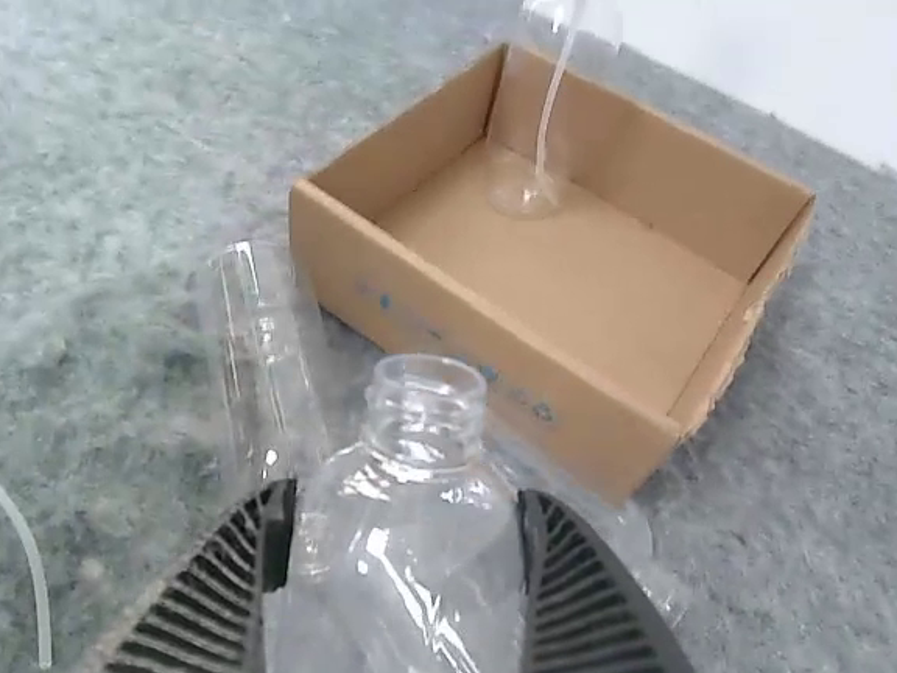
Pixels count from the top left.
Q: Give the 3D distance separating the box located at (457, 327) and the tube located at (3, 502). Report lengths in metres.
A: 0.174 metres
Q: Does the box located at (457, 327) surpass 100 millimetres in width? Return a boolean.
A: true
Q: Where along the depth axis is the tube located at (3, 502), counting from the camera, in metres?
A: 0.242 metres
